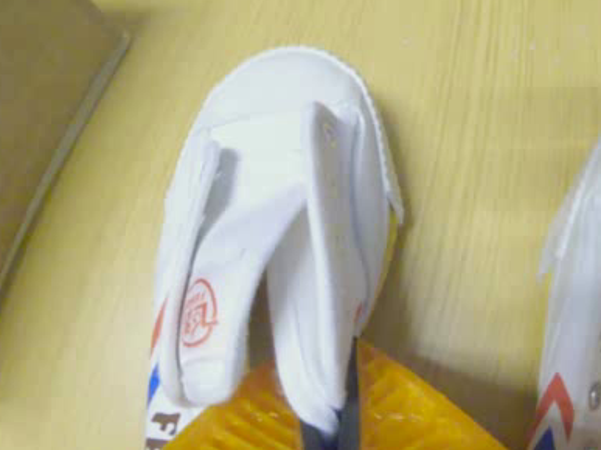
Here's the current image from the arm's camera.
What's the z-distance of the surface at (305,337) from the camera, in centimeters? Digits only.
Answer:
12.6
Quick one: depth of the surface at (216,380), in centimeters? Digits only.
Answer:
11.8
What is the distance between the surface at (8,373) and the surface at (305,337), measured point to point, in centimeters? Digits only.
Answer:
21.7
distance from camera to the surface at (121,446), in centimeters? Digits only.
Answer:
21.6
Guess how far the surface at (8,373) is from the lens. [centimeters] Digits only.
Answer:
24.6
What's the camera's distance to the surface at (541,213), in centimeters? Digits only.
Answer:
19.5
